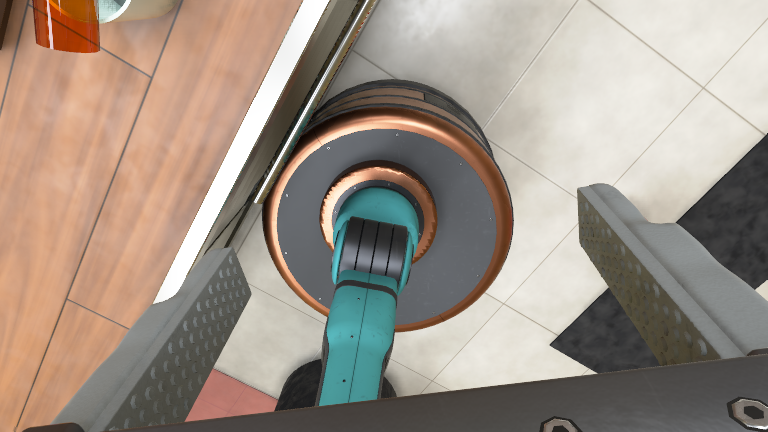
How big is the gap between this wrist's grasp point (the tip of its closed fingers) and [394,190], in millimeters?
830

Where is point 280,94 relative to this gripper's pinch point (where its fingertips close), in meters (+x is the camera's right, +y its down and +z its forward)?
(-0.108, -0.129, 0.306)

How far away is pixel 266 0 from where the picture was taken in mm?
441

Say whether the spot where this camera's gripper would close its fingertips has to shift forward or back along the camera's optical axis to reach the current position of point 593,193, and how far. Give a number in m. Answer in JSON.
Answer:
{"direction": "back", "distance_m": 0.018}

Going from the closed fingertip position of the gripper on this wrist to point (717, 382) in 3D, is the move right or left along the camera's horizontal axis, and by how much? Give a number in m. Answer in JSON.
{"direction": "right", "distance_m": 0.034}

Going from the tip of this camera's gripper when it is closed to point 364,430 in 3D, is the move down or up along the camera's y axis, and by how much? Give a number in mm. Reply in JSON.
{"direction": "down", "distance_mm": 19}

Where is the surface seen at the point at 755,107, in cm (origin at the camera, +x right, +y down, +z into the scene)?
(106.6, -31.1, 133.3)

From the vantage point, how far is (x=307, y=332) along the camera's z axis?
1.775 m

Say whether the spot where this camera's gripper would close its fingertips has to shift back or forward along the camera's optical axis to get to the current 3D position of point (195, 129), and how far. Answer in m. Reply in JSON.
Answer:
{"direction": "forward", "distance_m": 0.347}

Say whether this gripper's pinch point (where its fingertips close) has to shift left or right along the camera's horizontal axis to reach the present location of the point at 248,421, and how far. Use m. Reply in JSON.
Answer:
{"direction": "left", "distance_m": 0.025}

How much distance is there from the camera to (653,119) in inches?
53.69

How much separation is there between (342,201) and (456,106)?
0.451 metres

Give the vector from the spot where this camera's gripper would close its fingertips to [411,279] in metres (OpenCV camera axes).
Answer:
(0.061, 0.145, 0.975)

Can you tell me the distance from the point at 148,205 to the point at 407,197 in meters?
0.548

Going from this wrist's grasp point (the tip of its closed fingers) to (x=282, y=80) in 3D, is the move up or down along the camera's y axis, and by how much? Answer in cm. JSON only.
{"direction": "up", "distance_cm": 14.1}

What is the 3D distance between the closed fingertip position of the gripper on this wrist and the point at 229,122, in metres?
0.397

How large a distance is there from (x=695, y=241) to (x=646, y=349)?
1896 mm

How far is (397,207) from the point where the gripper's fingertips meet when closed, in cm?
78.6

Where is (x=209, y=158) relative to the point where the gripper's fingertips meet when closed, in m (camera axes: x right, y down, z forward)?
(-0.199, -0.073, 0.361)

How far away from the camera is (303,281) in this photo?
1.148 meters
